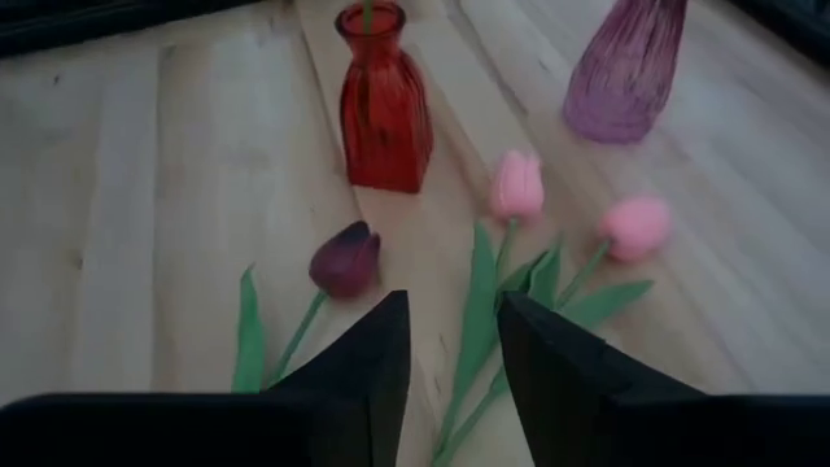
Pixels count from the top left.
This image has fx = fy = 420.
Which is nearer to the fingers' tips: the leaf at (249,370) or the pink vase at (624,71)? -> the leaf
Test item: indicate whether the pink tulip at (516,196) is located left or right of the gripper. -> right
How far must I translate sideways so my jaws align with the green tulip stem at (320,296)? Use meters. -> left by 0.069 m
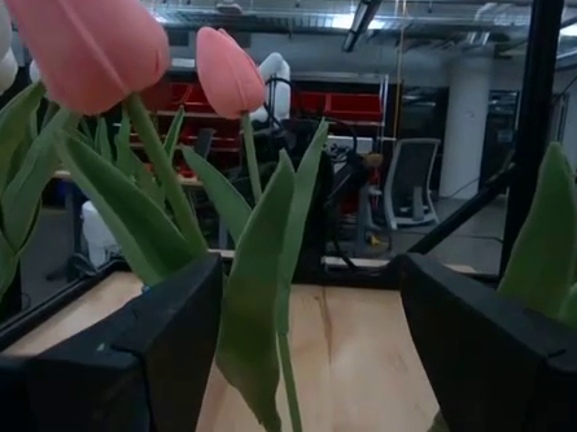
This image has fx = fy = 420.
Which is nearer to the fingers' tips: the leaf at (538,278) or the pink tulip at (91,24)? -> the leaf
